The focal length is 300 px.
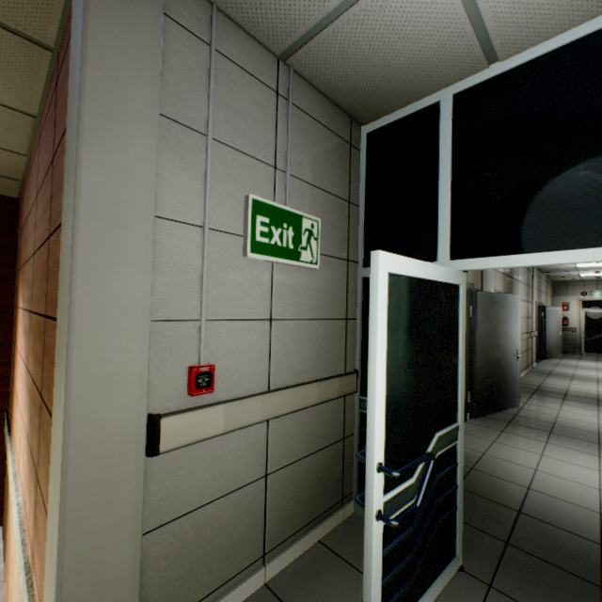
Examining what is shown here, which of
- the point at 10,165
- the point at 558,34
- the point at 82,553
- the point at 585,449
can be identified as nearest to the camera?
the point at 82,553

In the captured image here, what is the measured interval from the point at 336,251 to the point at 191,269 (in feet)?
4.01

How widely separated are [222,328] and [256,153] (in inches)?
42.2

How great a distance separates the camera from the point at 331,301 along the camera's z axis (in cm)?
235

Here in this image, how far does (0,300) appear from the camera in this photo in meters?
4.58

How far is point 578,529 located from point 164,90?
4136mm

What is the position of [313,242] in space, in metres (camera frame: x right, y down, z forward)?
(0.09, -0.42, 2.13)

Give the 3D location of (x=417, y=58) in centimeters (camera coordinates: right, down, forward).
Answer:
(73, -153, 190)

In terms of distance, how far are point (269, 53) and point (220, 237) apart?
4.14 ft

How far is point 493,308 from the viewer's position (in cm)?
508

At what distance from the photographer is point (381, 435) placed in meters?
1.42

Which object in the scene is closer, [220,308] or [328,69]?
[220,308]

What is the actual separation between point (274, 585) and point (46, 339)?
6.70ft

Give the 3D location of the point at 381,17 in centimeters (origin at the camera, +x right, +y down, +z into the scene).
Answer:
(44, -154, 164)

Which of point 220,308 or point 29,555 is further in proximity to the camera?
point 29,555

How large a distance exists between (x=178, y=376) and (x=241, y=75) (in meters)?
1.72

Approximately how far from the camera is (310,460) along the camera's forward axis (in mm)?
2182

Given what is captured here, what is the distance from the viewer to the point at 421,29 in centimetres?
170

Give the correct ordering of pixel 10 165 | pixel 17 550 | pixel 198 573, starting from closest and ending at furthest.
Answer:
pixel 198 573 < pixel 17 550 < pixel 10 165

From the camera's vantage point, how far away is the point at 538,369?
9.48 metres

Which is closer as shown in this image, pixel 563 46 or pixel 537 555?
pixel 563 46

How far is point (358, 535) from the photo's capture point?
89.2 inches

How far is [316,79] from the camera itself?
2092mm
